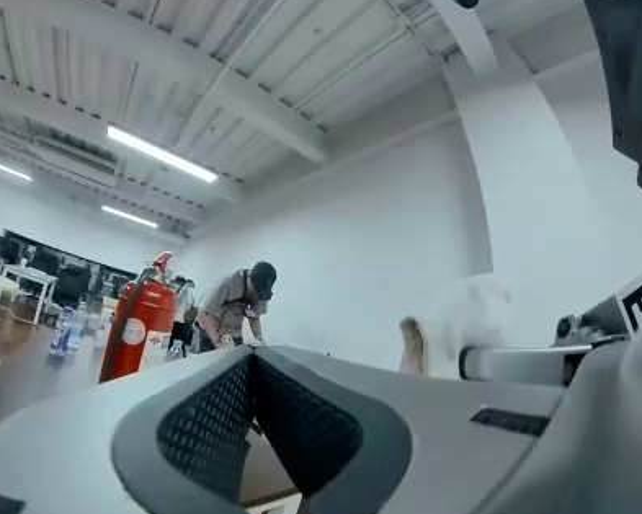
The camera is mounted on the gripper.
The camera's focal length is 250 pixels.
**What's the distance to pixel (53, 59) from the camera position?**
1.03 m

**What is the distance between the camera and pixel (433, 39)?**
1.48 m

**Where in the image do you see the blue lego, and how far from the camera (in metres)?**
There isn't a blue lego in this view.

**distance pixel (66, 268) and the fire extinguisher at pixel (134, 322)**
5.08 m

